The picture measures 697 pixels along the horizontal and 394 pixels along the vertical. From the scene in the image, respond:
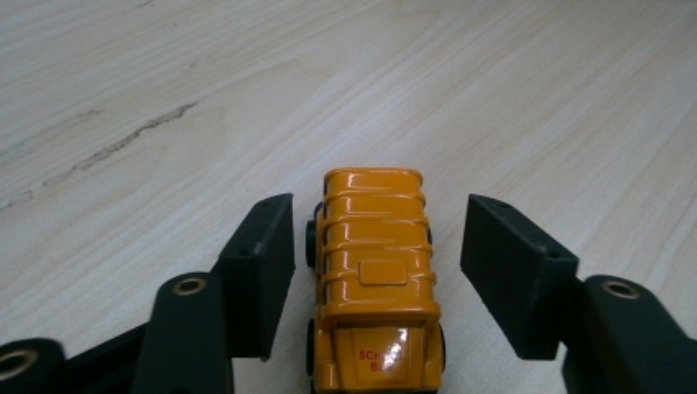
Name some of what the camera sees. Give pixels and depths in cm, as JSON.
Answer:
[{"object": "orange toy bus", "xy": [377, 278], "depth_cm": 7.9}]

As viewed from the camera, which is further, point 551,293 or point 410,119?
point 410,119

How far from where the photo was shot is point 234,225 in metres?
0.13

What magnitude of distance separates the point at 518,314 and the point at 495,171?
0.293ft

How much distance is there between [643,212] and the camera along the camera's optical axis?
14.5cm

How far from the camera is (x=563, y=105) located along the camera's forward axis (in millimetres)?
171

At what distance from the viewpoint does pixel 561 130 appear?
0.537ft

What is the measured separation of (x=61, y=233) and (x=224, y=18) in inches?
5.14

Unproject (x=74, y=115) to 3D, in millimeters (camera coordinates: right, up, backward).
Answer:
(-120, 36, -155)

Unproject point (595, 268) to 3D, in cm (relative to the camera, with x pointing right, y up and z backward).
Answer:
(9.3, -2.7, -13.3)

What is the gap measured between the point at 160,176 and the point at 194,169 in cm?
1.3

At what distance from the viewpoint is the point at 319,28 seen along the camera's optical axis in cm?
18.9

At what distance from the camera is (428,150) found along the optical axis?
0.509 feet

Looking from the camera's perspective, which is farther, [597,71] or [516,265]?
[597,71]

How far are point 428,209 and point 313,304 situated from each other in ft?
0.19

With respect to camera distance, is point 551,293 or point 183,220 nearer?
point 551,293

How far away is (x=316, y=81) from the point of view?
0.17m

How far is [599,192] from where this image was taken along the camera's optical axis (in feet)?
0.49
